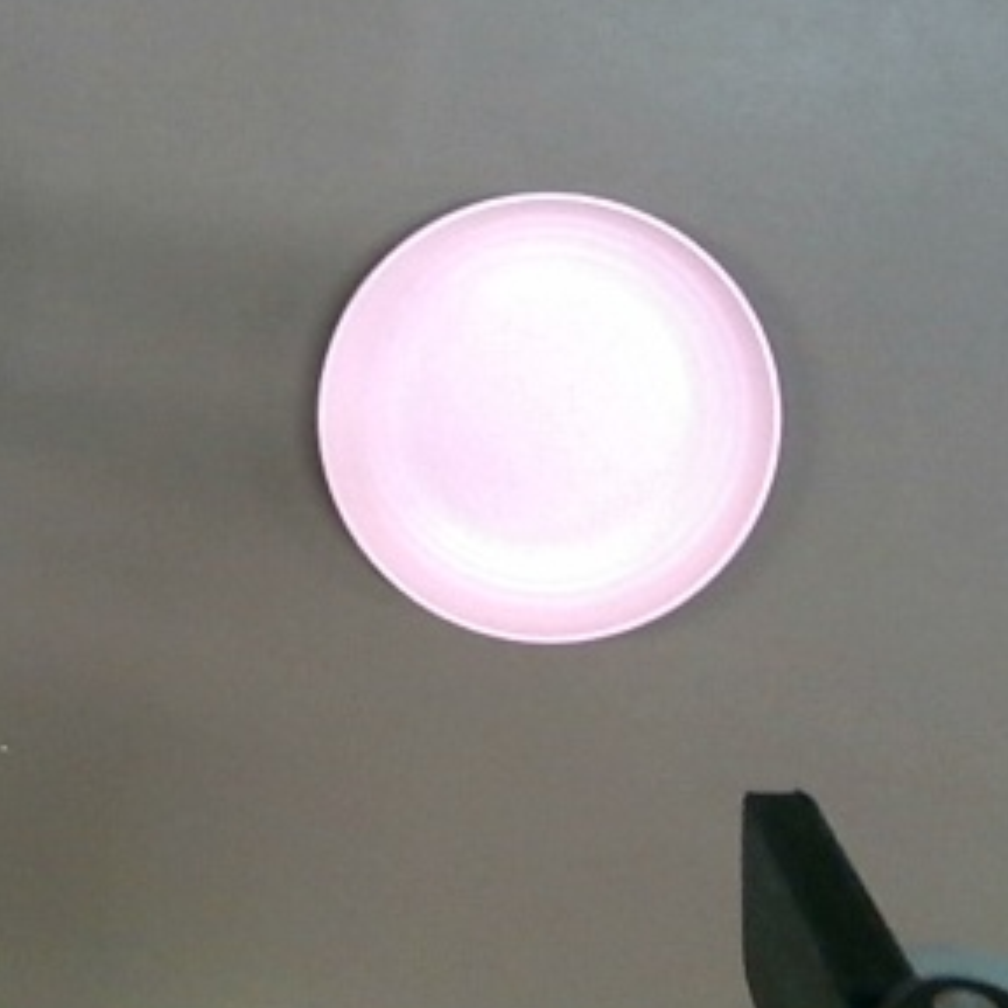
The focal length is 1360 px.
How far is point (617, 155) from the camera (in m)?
0.582
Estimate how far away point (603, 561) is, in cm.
60.0
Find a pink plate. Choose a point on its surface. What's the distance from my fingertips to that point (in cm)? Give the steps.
Where the fingertips would meet: at (346, 824), depth ≈ 16.4 cm
Pink plate: at (547, 393), depth ≈ 59.3 cm
Forward = object depth - fingertip depth = 59.3 - 16.4 = 42.9 cm
Right of the fingertips ≈ 6.0 cm
Down from the fingertips ≈ -3.2 cm
Straight-line distance = √(forward² + right² + down²) = √(42.9² + 6.0² + (-3.2)²) = 43.4 cm
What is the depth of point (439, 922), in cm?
64.6
